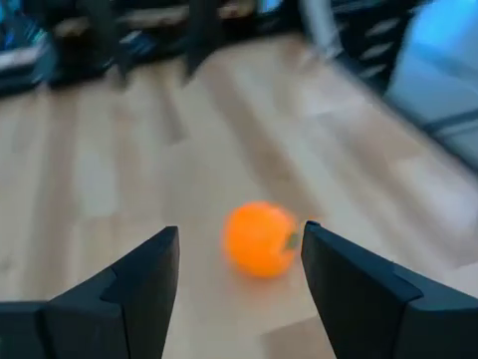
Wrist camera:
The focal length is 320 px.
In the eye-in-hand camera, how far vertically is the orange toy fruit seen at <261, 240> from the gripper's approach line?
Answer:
5.9 cm down.
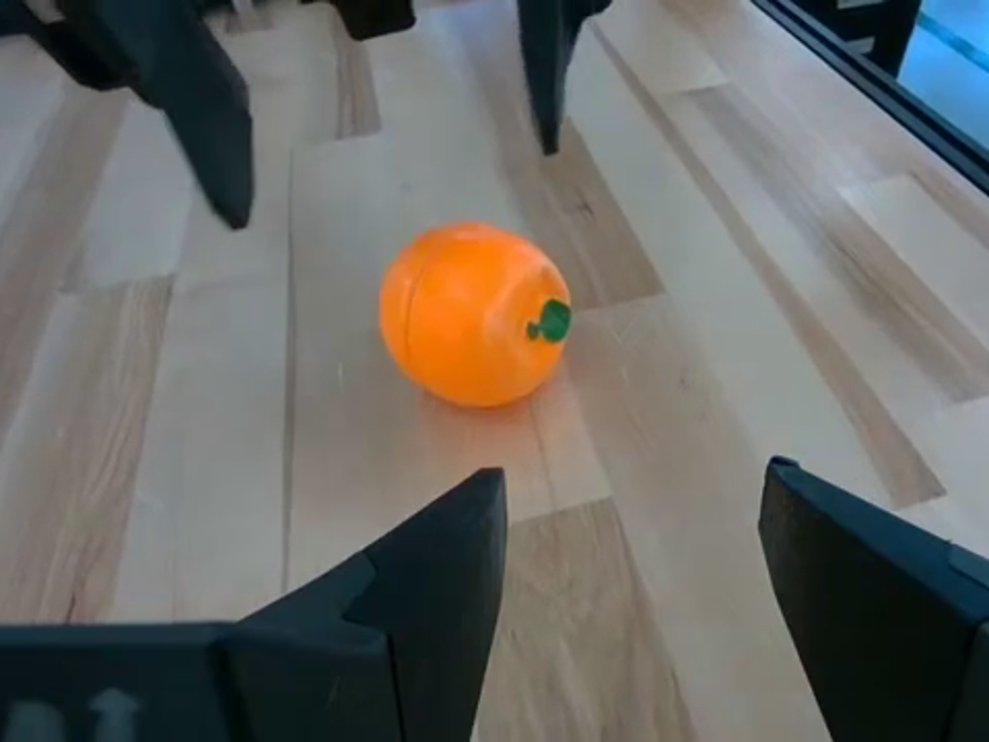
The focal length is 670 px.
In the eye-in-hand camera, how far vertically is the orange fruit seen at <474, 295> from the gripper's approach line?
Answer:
1.4 cm up.
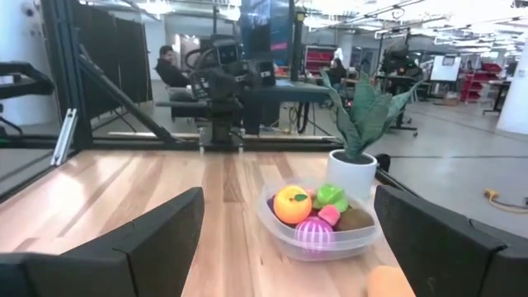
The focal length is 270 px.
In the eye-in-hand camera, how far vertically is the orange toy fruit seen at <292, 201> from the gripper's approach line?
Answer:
13.2 cm down.
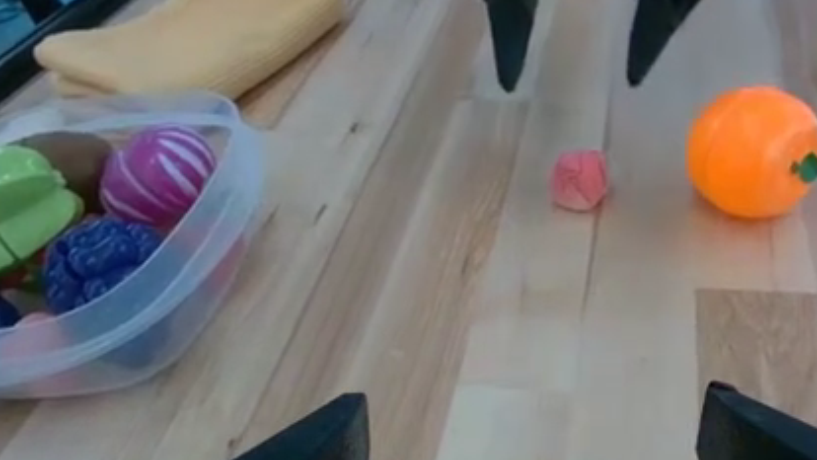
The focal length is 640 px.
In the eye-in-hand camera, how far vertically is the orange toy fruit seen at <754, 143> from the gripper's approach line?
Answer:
3.0 cm up.
